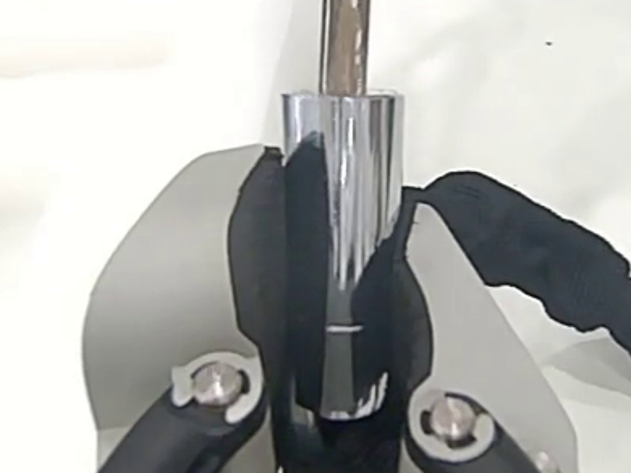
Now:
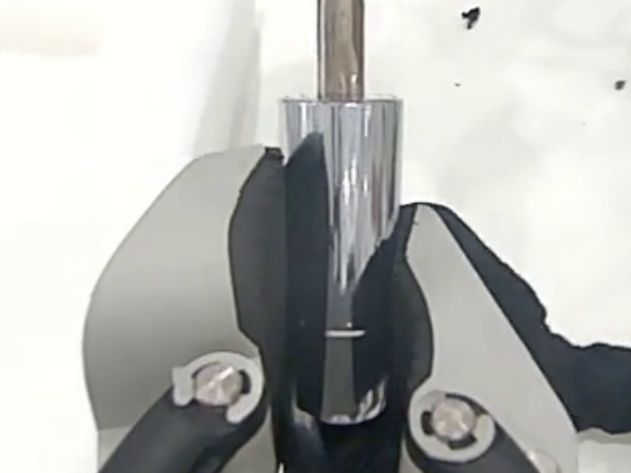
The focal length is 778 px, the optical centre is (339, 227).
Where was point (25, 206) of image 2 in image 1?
[101, 223]
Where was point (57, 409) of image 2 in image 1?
hidden
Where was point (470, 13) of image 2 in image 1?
out of view
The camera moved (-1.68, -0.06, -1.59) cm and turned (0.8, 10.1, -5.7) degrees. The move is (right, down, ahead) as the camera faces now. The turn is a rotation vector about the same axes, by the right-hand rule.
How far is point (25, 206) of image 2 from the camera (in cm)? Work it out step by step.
In image 1: (101, 223)
Lens distortion: small
Corrected for the turn = (101, 223) rotated by (-0.8, -10.1, 5.7) degrees = (-58, 201)
Parallax in x = -58 − 25 = -83 px
Pixels from centre = -58 − 339 = -397 px
Depth = (focal length × move right − pixels from centre × move ahead) / parallax = (778 × (-1.68) − (-397) × (-1.59)) / (-83) = (-1307.04 − 631.23) / (-83) = -1938.27 / (-83) = 23.4 cm
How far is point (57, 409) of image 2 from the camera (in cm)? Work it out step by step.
In image 1: hidden, so can't triangulate
Depth ≈ 19.3 cm
